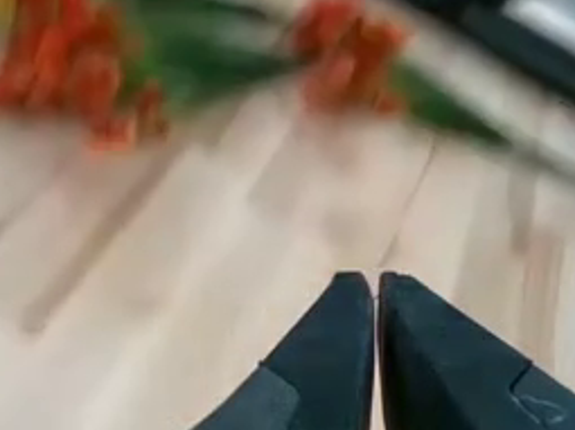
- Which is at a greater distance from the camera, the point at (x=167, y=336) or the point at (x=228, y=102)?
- The more distant is the point at (x=228, y=102).
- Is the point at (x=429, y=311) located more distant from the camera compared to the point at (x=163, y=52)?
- nope
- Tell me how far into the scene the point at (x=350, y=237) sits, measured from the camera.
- Somewhere near 42.8 cm.
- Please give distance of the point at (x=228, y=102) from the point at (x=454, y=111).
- I get 17.2 cm.
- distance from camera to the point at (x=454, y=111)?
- I'd estimate 52.6 cm.
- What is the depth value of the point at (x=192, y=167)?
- The camera is 41.3 cm from the point at (x=192, y=167).
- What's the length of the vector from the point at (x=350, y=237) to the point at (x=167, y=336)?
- I get 13.2 cm.
